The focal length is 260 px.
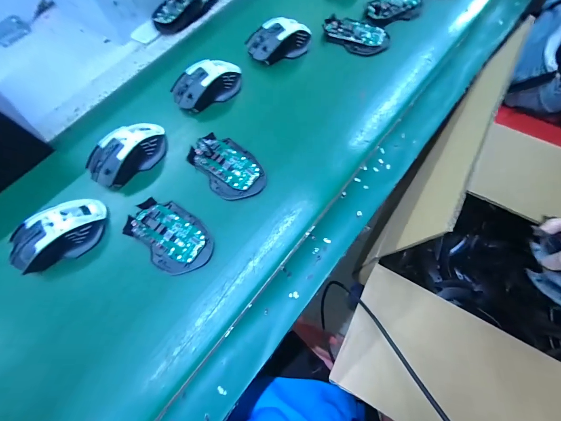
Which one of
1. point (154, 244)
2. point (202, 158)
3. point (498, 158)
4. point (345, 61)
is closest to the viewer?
point (154, 244)

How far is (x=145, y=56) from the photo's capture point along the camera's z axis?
1.530ft

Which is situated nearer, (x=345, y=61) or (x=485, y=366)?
(x=485, y=366)

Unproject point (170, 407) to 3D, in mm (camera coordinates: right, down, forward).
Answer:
(-113, 202, 269)

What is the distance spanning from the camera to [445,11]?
18.62 inches

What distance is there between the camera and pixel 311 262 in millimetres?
315

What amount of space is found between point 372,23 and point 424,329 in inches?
20.01

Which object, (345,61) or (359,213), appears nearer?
(359,213)

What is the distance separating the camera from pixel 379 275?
407mm

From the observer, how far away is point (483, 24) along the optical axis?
1.482 feet

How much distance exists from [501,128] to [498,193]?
0.12 metres

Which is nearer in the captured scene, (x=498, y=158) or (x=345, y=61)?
(x=345, y=61)

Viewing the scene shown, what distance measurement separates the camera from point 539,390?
33.4 centimetres

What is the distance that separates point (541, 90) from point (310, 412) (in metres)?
0.88

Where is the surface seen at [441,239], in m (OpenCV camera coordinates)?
(0.328, 0.060, 0.532)

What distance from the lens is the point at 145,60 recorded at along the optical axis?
1.514 ft

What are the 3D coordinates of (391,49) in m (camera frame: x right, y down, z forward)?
(0.188, -0.273, 0.444)

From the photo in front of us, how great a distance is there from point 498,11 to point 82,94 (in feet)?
2.41

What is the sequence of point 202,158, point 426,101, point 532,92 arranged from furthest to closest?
point 532,92
point 426,101
point 202,158

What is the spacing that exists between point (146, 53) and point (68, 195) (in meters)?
0.28

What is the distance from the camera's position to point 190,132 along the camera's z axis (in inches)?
15.64

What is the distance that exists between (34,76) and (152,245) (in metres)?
0.44

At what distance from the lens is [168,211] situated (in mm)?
341
